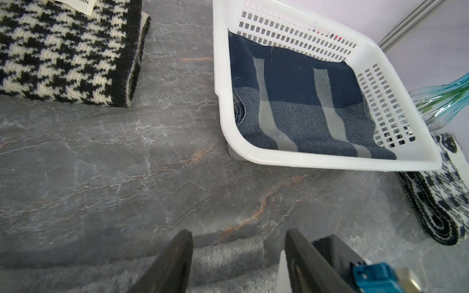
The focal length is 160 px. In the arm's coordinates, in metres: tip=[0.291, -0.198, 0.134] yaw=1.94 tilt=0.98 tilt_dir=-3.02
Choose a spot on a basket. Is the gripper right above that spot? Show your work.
Basket: at (274, 23)
Going straight down, the gripper lands at: (200, 235)
Gap right in the image ≈ 0.085 m
Gap up in the image ≈ 0.308 m
Image right, in the arm's axes = (cos(yaw), sin(yaw)) = (cos(1.94), sin(1.94)) = (-0.361, 0.933)
Image up, in the arm's axes = (-sin(yaw), cos(yaw)) = (-0.933, -0.361)
Move = gap right × image right + gap up × image up = 0.085 × (-0.361, 0.933) + 0.308 × (-0.933, -0.361) = (-0.318, -0.032) m
Goal = tip + move = (0.291, -0.198) + (-0.318, -0.032) = (-0.027, -0.230) m
Distance to move = √((-0.318)² + (-0.032)²) = 0.320 m
Lined up (within 0.02 m)? 0.320 ≥ 0.02, so no
